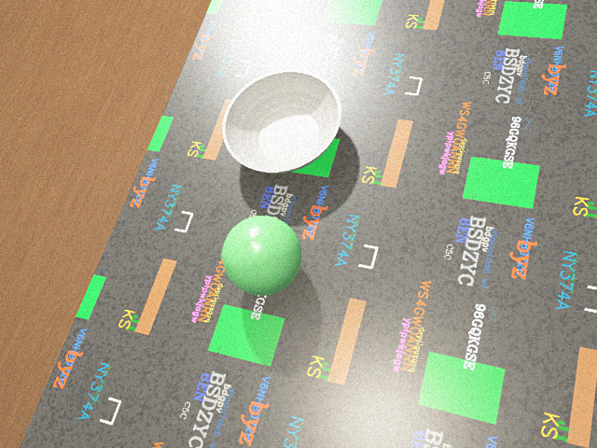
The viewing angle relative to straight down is 29 degrees.
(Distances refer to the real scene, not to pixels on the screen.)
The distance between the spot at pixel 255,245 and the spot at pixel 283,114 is 178 mm.
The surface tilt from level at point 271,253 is 36 degrees.
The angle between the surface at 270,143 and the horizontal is 0 degrees.
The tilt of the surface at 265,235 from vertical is 69 degrees.
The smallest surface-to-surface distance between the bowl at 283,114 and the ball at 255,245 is 46 mm.
